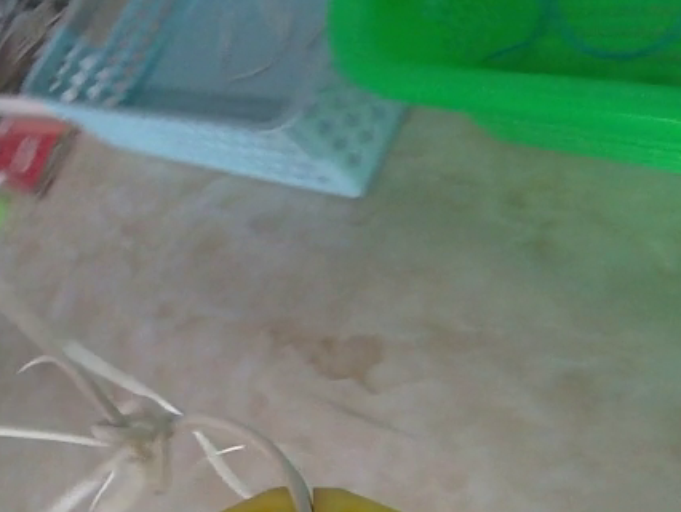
Prompt: Find which of point column 616, row 301 and point column 429, row 32 lies farther from the camera.
A. point column 429, row 32
B. point column 616, row 301
Response: A

Prompt: Find which of point column 640, row 13 and point column 125, row 368 lies farther from the camera.
A. point column 125, row 368
B. point column 640, row 13
Response: A

Prompt: Find which of point column 253, row 352 and point column 56, row 228 lies farther from the camera.
A. point column 56, row 228
B. point column 253, row 352
Response: A

Prompt: Checking: how far is point column 451, row 60 from my camera right now?
A. 19.5 inches
B. 12.5 inches
Response: B

Prompt: How far apart are point column 640, row 13 and point column 125, row 368 in real space, point to point?
A. 29.2 inches
B. 132.7 inches
C. 62.2 inches
D. 13.7 inches
Response: D

